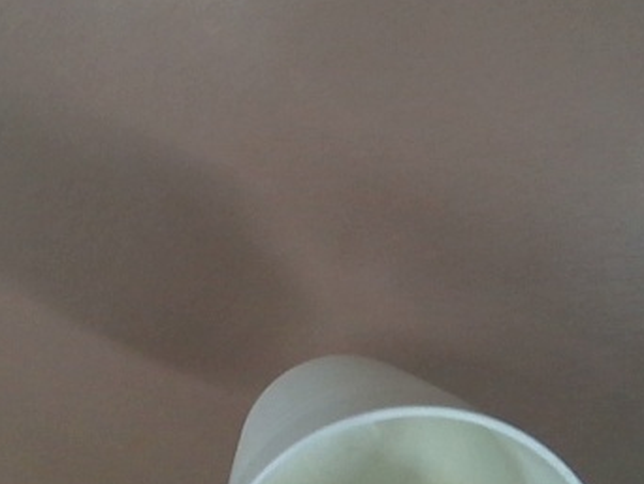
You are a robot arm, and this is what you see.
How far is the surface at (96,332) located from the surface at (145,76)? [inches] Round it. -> 4 in
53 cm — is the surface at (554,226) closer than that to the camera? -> yep
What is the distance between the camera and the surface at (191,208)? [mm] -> 270 mm
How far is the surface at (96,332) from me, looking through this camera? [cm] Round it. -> 28 cm
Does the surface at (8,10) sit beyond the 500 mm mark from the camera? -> nope
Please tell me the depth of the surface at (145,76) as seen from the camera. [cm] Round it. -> 26 cm
